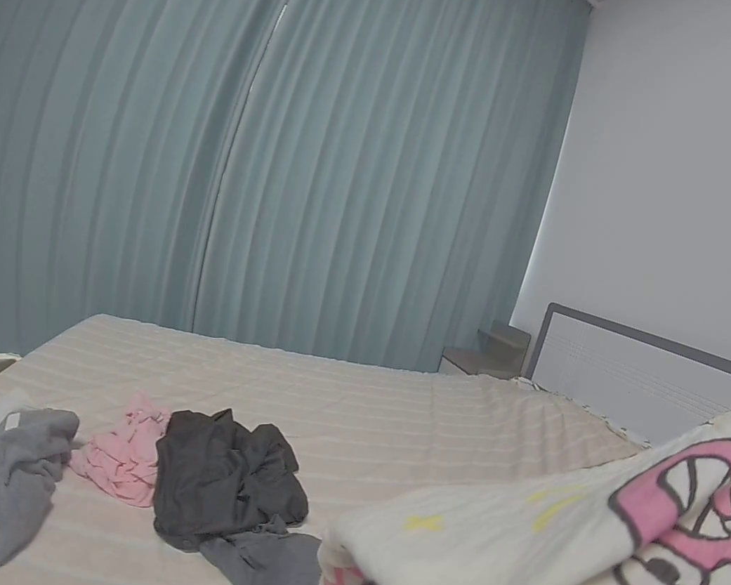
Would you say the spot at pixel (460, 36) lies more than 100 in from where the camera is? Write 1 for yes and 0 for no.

0

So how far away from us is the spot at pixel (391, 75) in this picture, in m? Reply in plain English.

Measured from the camera, the spot at pixel (391, 75) is 1.626 m away.

